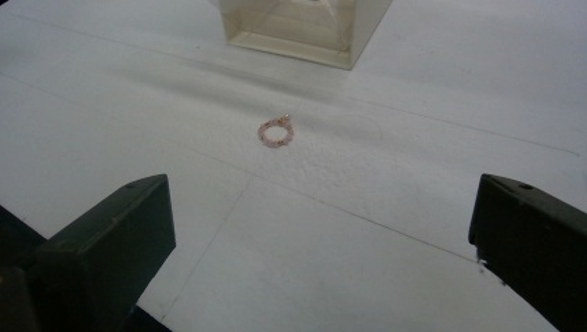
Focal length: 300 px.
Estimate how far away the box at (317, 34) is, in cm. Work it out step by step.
Actual size ≈ 14.6 cm
Opposite edges: (226, 34), (371, 34)
Size in pixels = 371 − 226 = 145 px
Depth = focal length × actual size / size in pixels = 300 × 14.6 / 145 = 30.2 cm
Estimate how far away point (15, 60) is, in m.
0.370
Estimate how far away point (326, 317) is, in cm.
16.4
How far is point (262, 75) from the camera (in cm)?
27.7
